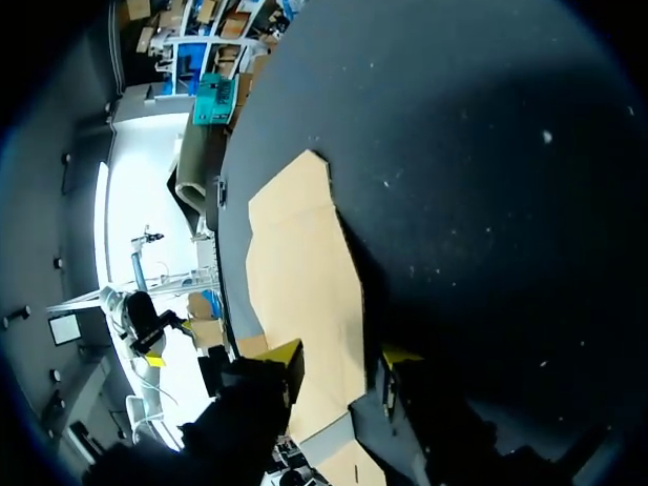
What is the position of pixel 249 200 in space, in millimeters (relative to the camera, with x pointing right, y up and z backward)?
(-108, 62, -302)

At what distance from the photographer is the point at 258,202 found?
0.249 m

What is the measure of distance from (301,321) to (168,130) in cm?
368.1

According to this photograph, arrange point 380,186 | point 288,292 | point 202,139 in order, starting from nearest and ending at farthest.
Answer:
1. point 380,186
2. point 288,292
3. point 202,139

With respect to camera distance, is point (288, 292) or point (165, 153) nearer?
point (288, 292)

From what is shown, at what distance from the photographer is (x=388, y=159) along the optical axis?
89mm

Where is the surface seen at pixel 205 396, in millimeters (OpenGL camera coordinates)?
(-1838, -2242, -2363)

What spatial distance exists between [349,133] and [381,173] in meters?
0.036

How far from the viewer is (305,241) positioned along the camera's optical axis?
0.514 feet

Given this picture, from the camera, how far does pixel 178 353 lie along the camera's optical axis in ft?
7.346

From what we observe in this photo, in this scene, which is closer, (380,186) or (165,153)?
(380,186)

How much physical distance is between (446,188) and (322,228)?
0.081m

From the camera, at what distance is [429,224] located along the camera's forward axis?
0.075m

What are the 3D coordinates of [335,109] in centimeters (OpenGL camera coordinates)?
(0.6, 8.2, -11.9)

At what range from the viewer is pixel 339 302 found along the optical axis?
4.80 inches

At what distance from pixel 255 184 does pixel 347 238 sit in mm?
201

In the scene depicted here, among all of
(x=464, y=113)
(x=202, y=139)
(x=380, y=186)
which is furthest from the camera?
(x=202, y=139)

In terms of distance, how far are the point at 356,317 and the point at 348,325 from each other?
11 mm

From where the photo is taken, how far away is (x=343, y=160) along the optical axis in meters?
0.115

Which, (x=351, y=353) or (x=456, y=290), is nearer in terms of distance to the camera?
(x=456, y=290)

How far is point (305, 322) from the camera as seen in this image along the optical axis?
0.168m

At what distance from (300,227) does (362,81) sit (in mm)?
107

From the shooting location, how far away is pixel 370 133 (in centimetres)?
9.7
